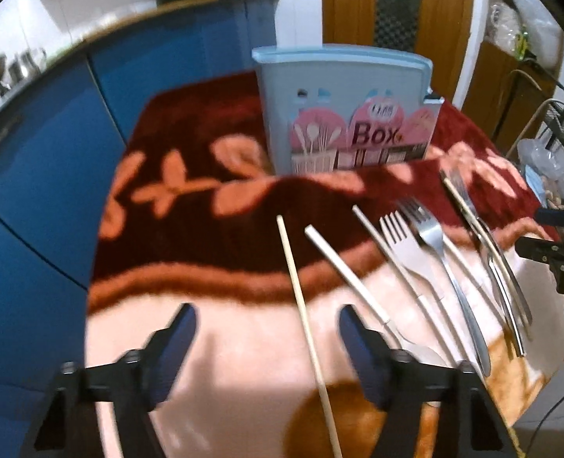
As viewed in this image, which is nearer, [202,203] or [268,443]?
[268,443]

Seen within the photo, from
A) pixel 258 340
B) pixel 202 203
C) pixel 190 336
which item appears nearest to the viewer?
pixel 190 336

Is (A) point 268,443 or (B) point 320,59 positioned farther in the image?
(B) point 320,59

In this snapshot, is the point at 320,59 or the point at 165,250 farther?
the point at 165,250

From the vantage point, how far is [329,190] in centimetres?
20.7

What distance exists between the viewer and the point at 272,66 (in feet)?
0.482

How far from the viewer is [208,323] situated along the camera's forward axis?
148 millimetres

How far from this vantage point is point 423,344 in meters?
0.131

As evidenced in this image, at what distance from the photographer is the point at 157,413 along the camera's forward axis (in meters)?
0.109

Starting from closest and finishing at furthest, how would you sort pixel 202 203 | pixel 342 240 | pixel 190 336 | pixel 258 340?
pixel 190 336, pixel 258 340, pixel 342 240, pixel 202 203

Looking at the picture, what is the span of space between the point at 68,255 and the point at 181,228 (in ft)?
1.715

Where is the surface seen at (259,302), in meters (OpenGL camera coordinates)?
(-0.015, -0.049, -0.157)

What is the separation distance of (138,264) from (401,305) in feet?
0.679

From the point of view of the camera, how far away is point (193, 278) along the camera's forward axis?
16.7cm

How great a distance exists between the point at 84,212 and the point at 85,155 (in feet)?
0.487

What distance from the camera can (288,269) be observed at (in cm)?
16.8

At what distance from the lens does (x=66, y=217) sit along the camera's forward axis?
16.34 inches

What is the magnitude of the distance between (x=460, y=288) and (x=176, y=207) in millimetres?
253

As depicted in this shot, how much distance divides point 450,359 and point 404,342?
4.4 cm

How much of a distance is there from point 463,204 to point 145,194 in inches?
13.12

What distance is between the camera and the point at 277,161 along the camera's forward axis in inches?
8.72

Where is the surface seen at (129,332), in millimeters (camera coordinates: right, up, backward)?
(-114, -76, -142)

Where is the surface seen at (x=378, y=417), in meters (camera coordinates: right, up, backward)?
(0.063, -0.115, -0.107)
